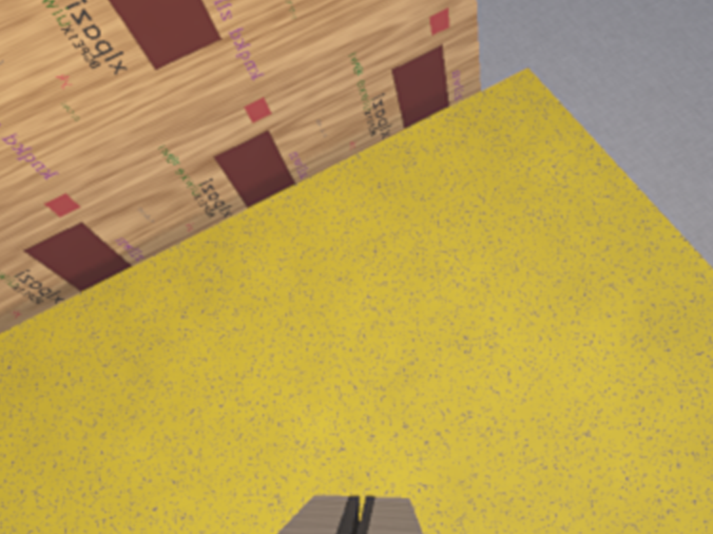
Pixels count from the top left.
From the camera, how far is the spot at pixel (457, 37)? Depth: 0.59 m.
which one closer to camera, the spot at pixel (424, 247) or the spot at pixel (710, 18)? Going with the spot at pixel (424, 247).
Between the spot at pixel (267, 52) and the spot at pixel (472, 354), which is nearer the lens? The spot at pixel (472, 354) is closer.
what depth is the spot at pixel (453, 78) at Depth: 0.63 m.
